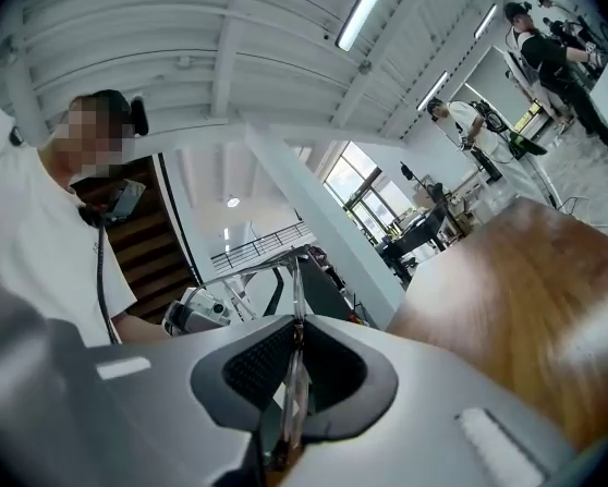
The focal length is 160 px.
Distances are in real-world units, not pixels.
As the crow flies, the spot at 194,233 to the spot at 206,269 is 271 mm.
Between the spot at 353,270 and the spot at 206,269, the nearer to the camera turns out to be the spot at 206,269.
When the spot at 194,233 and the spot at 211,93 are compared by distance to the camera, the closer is the spot at 194,233.
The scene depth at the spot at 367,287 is 1065 mm.
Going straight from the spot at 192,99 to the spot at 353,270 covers 2119 mm.
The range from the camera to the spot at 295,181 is 1212 mm.
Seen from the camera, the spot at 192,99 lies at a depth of 1050 mm.
